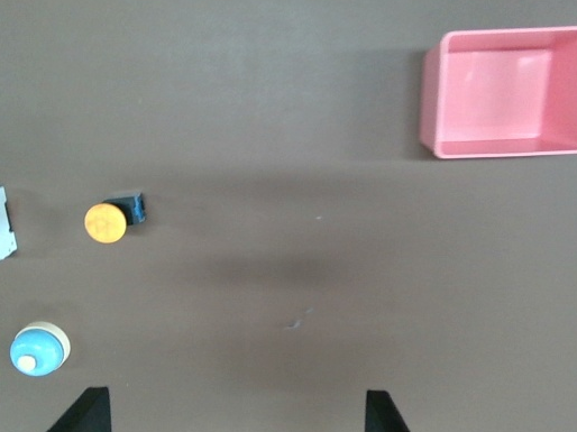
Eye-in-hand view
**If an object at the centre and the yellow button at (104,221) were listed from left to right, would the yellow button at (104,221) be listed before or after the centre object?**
Before.

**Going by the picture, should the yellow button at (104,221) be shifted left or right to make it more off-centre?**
Left.

